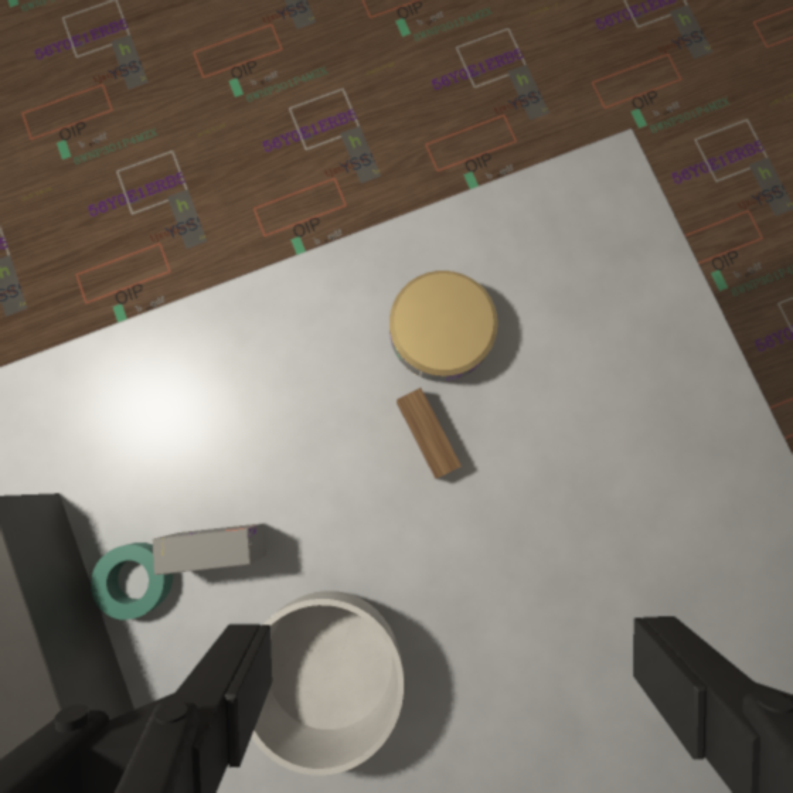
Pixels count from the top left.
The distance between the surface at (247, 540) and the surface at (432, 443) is 15.4 cm.
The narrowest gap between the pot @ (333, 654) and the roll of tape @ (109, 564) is 8.1 cm.
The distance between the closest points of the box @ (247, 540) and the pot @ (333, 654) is 3.8 cm.
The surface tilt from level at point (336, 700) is 0 deg.
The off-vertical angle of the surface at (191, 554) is 90 deg.
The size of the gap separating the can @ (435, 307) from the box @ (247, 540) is 16.9 cm.
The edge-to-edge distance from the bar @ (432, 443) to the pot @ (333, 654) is 10.6 cm.
